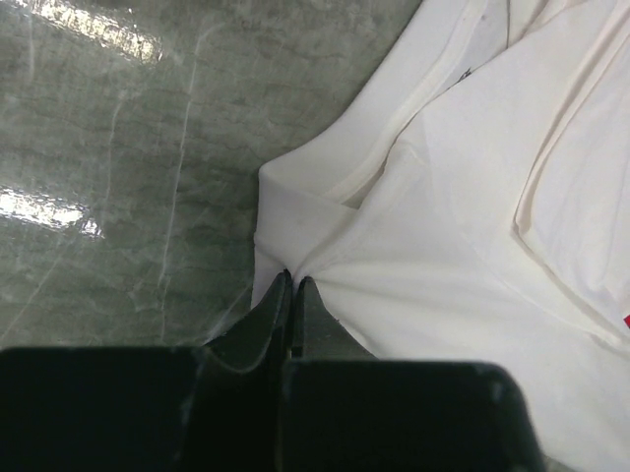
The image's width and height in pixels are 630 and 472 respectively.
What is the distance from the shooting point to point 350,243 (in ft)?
0.582

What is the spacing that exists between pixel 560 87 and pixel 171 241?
0.709 ft

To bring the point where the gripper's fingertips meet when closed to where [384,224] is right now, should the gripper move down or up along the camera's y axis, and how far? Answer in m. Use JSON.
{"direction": "up", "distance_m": 0.024}

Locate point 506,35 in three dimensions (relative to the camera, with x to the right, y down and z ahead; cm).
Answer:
(9.4, -9.8, 18.5)

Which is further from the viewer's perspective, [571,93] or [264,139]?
[571,93]

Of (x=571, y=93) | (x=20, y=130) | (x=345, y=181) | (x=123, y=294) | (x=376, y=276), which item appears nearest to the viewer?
(x=20, y=130)

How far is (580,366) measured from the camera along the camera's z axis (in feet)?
0.981

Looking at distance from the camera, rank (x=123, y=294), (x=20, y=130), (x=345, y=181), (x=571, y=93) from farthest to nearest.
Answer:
(x=571, y=93)
(x=345, y=181)
(x=123, y=294)
(x=20, y=130)

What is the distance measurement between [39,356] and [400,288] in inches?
7.12

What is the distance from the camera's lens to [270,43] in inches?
5.61

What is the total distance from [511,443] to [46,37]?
0.150 meters

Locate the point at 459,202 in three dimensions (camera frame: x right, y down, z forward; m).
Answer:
(0.077, -0.019, 0.203)

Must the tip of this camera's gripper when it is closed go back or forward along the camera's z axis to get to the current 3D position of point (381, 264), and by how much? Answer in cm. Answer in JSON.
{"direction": "forward", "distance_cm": 4.1}

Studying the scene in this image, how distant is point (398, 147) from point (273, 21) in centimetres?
7.6

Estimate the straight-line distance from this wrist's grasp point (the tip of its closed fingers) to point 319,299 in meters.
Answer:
0.033

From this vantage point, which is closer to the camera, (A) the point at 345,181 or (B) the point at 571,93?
(A) the point at 345,181

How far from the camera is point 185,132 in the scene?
0.139 m

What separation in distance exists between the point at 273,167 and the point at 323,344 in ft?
0.303

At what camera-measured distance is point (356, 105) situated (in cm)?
16.4

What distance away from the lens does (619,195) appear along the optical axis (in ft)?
0.848

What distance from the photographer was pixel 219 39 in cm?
13.5

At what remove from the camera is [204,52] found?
13.4cm

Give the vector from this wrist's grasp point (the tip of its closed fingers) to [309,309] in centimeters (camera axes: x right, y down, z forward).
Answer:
(0.5, 0.2, -4.3)

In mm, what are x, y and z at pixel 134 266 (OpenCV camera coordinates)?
(-68, 11, 145)

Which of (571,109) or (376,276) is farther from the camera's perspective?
(571,109)

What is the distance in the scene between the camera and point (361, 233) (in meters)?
0.179

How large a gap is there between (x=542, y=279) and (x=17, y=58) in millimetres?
280
